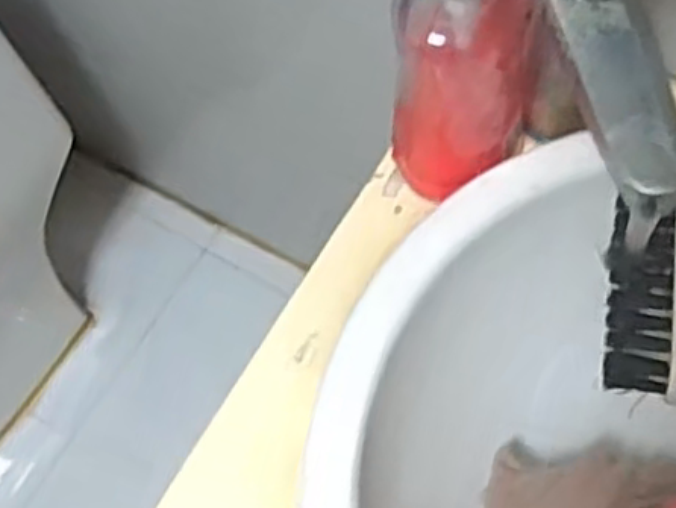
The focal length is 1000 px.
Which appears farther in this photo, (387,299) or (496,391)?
(496,391)

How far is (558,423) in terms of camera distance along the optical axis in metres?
0.597

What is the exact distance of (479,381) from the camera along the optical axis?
1.806 ft

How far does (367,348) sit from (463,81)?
13.9 centimetres

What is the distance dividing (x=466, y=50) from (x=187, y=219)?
1.041 metres

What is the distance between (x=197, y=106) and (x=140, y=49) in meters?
0.115

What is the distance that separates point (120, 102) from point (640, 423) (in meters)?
1.031

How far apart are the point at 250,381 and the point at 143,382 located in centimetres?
96.4

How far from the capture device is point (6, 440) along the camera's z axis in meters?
1.411

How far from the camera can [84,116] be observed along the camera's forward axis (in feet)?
4.717

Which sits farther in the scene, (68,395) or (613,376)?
(68,395)

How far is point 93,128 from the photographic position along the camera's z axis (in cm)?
145.1

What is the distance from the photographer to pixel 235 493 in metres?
0.523

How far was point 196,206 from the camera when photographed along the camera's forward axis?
1505 mm

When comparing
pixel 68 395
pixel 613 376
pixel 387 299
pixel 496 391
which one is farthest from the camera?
pixel 68 395

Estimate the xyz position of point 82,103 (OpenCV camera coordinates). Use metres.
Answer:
(-0.359, -0.214, 1.436)

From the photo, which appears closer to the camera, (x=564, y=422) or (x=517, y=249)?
(x=517, y=249)

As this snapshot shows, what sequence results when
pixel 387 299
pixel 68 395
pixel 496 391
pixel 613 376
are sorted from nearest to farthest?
pixel 613 376
pixel 387 299
pixel 496 391
pixel 68 395

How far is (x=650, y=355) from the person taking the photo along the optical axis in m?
0.440

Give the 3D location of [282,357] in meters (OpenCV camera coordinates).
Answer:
(-0.028, 0.054, 0.537)

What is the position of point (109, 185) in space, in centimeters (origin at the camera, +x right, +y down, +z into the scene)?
(-33.1, -10.2, 149.1)

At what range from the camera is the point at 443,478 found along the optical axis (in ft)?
1.810

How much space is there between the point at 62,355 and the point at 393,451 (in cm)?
99.5
